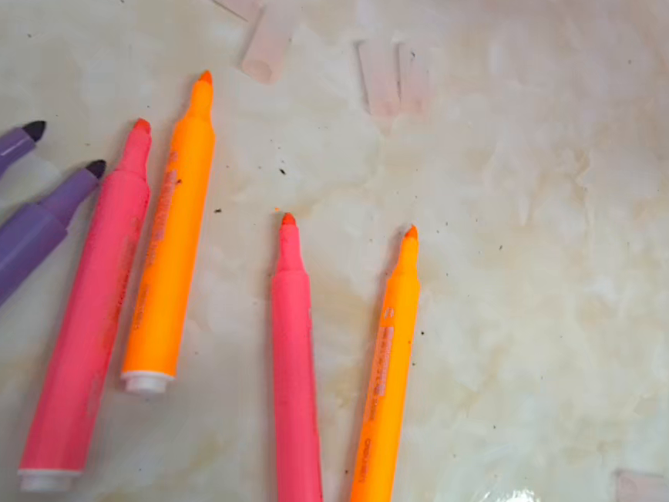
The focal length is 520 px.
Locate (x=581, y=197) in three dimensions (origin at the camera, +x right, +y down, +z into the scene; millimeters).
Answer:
(150, -31, 290)

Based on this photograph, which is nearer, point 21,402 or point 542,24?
point 21,402

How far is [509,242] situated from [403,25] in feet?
0.42

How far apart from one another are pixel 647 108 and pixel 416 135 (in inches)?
7.96

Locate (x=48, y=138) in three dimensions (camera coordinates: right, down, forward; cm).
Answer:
(-9.9, -3.8, 22.2)

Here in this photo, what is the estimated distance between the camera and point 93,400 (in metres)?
0.18

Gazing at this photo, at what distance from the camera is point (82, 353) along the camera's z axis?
0.19m

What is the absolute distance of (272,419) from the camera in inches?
8.09

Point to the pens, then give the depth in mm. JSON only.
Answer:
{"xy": [297, 393], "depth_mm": 197}

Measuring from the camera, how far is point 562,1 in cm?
34.8

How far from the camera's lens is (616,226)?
0.29 meters

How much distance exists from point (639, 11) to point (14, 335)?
0.44m

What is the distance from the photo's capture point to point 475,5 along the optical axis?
31.8 cm

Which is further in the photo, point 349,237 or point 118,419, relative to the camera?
point 349,237

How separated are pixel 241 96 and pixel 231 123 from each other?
1.4 cm

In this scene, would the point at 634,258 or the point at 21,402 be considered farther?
the point at 634,258

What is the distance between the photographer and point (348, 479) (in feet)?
0.67

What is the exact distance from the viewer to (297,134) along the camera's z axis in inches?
9.86
